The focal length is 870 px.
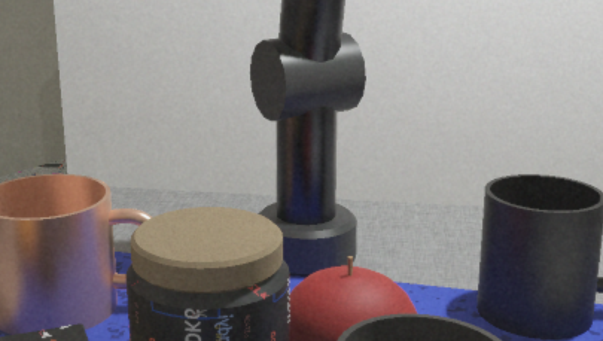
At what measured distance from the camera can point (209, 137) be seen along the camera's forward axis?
0.960 meters

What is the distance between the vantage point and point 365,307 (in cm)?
45.0

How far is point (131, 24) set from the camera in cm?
93.0

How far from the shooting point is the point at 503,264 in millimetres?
552

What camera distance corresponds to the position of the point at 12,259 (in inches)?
20.50

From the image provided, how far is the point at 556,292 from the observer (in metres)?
0.545
